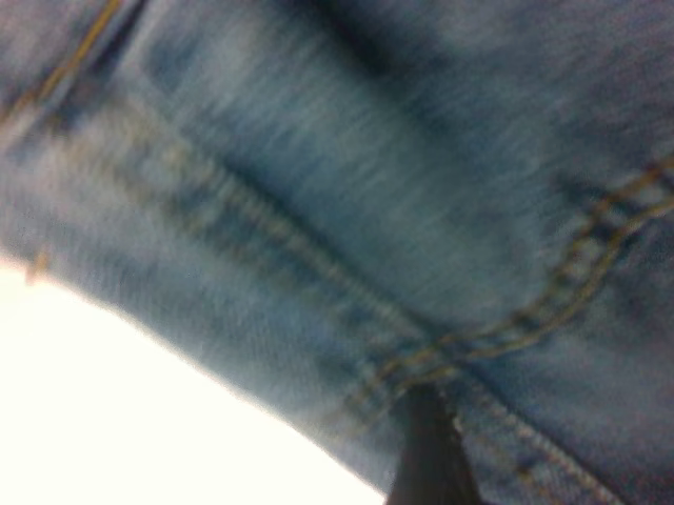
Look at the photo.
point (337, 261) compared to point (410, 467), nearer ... Point (410, 467)
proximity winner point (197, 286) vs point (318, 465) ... Point (197, 286)
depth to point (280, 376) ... 14.2 cm
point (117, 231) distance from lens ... 14.1 cm
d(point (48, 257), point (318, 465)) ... 8.4 cm
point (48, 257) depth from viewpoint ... 14.9 cm
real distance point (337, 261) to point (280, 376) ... 2.9 cm
